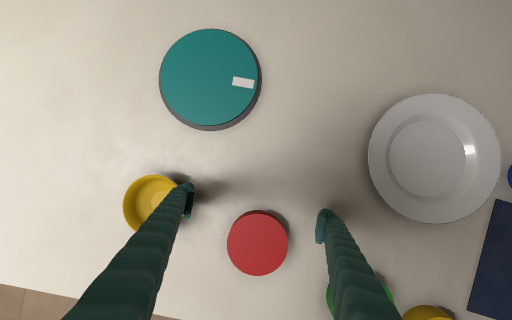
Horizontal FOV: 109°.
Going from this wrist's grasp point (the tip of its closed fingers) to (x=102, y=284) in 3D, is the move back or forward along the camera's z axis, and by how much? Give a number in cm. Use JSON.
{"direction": "back", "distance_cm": 22.5}

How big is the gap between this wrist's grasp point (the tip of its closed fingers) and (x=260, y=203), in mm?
36

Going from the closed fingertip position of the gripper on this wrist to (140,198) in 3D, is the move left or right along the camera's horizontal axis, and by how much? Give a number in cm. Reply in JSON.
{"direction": "left", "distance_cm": 19.7}

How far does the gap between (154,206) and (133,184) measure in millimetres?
53

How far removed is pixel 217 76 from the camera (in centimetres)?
32.1

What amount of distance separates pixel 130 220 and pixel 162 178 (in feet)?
0.277

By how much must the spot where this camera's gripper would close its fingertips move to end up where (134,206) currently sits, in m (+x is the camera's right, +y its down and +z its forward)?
(-0.203, -0.001, 0.017)

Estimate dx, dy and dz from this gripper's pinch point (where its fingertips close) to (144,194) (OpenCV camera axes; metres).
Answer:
(-0.191, -0.020, 0.026)

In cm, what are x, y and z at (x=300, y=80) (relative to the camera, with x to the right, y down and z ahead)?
(8.0, -14.3, 33.3)

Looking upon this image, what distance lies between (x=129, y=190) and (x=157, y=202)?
0.048 meters

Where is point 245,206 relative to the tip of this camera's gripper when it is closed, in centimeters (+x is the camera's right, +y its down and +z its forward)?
(-1.7, 0.3, 3.5)

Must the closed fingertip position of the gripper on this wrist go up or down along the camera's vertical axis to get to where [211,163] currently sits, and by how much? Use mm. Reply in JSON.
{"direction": "up", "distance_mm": 73}

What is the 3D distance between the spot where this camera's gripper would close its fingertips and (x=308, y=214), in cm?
10.1

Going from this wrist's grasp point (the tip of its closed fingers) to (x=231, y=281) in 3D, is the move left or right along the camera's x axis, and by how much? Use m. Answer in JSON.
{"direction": "left", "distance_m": 0.042}

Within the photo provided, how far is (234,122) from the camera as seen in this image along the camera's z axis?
327 millimetres

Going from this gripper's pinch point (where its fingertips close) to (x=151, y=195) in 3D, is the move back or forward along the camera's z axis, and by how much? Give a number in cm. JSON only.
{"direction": "forward", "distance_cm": 2.9}

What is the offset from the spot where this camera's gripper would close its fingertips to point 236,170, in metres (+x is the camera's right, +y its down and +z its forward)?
(-0.033, -0.061, 0.037)

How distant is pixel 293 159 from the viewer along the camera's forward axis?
12.94 inches

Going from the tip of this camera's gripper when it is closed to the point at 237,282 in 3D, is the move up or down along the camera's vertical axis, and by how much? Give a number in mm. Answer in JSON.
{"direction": "down", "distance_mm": 136}

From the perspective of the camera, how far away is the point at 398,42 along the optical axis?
1.091 ft
